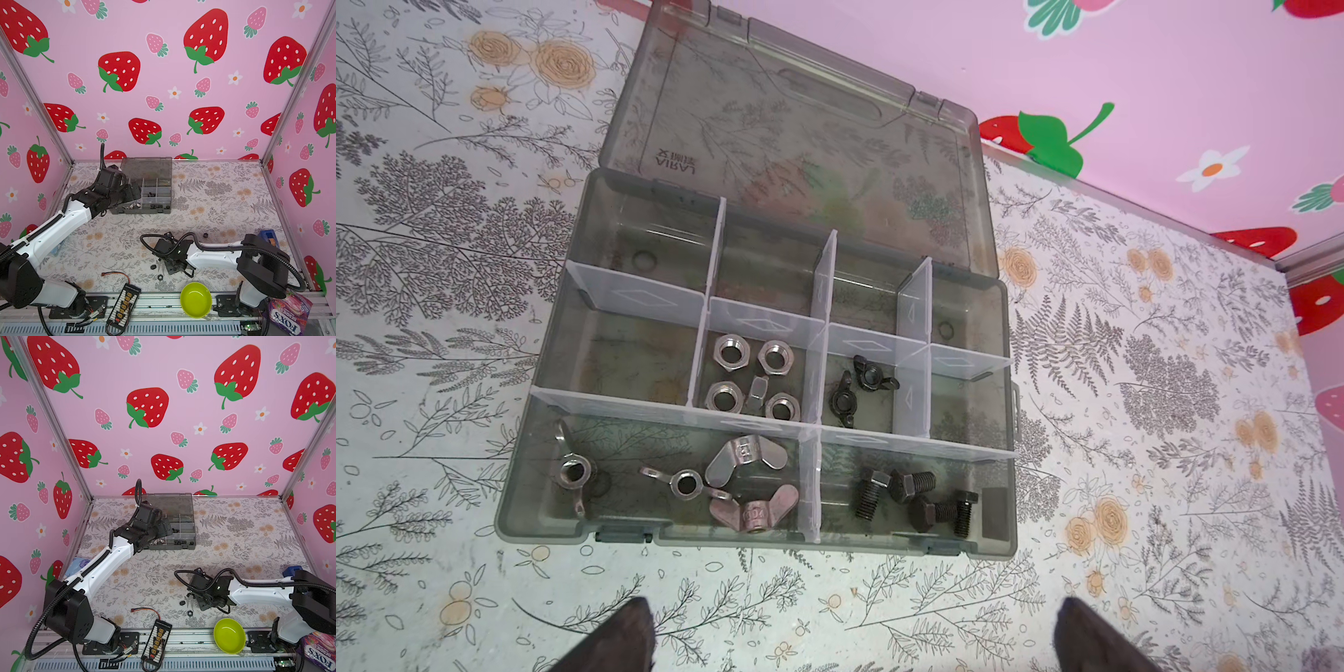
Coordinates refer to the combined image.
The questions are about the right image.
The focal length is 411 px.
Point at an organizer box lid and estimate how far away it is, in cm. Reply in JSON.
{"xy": [796, 126], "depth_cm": 35.7}
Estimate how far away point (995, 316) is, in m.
0.338
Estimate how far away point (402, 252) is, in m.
0.244
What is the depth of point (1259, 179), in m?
0.485
